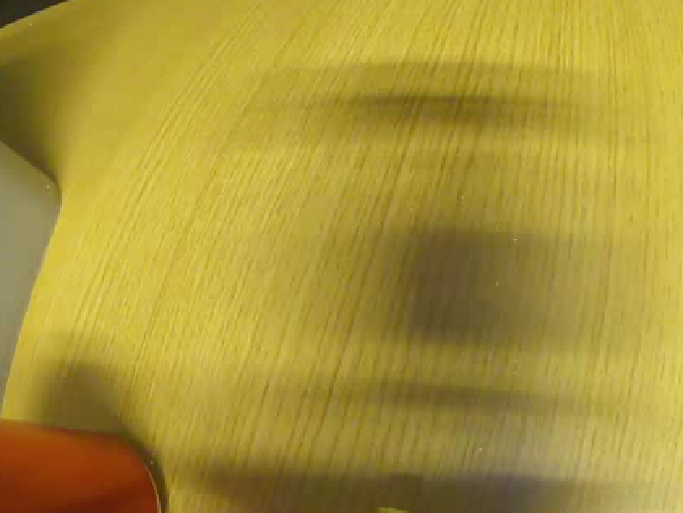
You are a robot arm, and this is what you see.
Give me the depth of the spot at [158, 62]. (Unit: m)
The depth is 0.290 m.
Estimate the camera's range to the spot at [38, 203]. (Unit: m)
0.231 m, roughly.
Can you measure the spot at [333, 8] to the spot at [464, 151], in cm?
Around 14.6 cm, point to point.
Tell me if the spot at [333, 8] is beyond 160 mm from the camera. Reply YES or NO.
YES
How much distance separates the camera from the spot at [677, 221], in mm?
Its depth is about 171 mm.
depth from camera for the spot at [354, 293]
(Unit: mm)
It's about 186 mm away.
